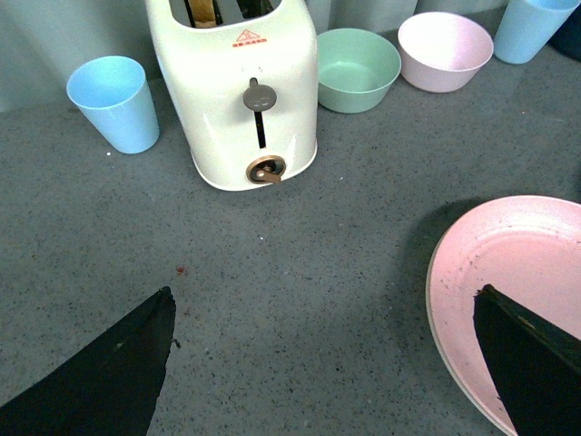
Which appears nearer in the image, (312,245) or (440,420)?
(440,420)

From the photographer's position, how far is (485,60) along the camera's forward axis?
0.45 meters

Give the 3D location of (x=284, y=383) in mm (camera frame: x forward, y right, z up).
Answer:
(301, -5, -134)

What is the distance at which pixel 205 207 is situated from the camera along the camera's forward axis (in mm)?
389

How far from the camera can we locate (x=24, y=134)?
0.45 metres

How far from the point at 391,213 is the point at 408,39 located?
10.52 inches

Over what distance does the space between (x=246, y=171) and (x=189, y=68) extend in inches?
4.43

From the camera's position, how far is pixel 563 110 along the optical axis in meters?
0.46

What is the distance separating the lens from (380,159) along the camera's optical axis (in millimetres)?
421

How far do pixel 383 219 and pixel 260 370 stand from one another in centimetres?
19.3

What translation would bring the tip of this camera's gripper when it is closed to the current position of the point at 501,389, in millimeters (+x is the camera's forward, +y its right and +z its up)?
(-14, 43, -19)

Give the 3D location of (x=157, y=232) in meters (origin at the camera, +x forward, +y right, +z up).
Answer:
(0.374, -0.137, -0.009)

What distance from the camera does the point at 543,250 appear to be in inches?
13.90

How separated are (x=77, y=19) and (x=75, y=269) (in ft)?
0.92

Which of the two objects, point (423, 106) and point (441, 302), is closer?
point (441, 302)

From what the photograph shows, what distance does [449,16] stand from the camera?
19.35 inches

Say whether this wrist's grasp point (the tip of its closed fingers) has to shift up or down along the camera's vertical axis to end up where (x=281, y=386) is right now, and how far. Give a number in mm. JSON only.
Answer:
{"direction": "down", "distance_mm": 114}

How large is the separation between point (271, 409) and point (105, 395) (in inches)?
9.98

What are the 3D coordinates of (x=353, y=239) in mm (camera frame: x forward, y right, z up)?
(369, 64, -16)

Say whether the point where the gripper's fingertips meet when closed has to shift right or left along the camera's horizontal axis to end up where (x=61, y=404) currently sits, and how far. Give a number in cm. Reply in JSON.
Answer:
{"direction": "left", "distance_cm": 4.7}

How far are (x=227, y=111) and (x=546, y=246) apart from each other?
1.081ft

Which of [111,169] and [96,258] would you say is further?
[111,169]

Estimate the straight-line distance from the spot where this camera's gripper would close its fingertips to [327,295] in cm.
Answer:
24.3

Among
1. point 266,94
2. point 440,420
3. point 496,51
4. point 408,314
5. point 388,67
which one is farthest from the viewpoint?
point 496,51

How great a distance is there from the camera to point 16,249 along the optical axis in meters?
0.37

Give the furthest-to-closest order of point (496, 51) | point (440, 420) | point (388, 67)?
point (496, 51) > point (388, 67) > point (440, 420)

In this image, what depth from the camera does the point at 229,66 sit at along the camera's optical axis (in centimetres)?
26.2
